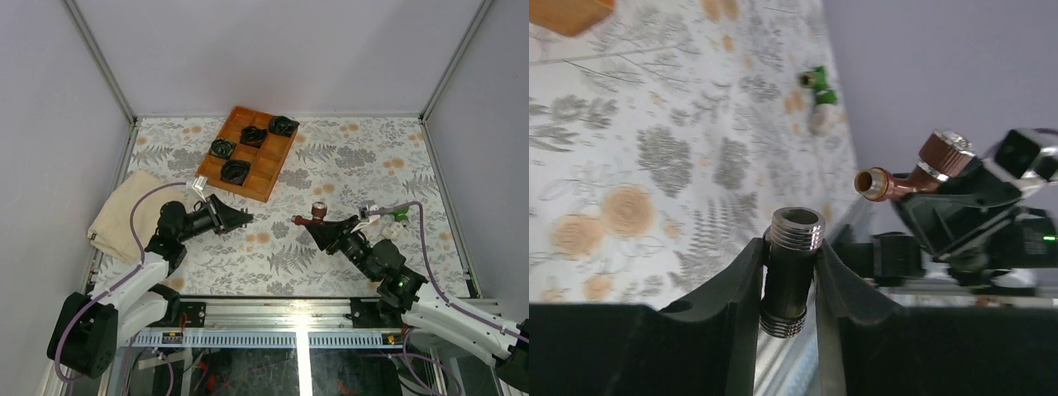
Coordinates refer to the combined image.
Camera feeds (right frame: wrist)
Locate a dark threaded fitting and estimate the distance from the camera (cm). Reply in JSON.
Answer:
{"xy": [792, 285], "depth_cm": 12.1}

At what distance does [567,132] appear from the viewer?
8.20 inches

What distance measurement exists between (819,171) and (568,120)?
412mm

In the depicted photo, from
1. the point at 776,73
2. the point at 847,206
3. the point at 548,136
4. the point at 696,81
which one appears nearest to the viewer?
the point at 548,136

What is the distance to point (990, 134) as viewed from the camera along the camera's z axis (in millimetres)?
696

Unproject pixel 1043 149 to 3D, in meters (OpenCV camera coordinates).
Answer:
(0.233, -0.050, 0.299)

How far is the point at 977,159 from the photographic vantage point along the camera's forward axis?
0.32 m

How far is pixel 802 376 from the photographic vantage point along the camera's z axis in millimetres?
437

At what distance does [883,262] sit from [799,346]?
0.18 m

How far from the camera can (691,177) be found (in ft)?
0.99

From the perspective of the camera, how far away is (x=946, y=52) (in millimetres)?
673

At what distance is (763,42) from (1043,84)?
56.6cm

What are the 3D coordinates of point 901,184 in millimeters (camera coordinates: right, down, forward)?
(86, -14, 260)

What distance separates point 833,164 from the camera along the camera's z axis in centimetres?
64.4

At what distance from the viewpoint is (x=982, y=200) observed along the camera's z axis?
289mm

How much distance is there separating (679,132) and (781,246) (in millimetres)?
220

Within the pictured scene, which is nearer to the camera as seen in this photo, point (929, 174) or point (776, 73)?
point (929, 174)

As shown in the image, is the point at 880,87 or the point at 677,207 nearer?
the point at 677,207
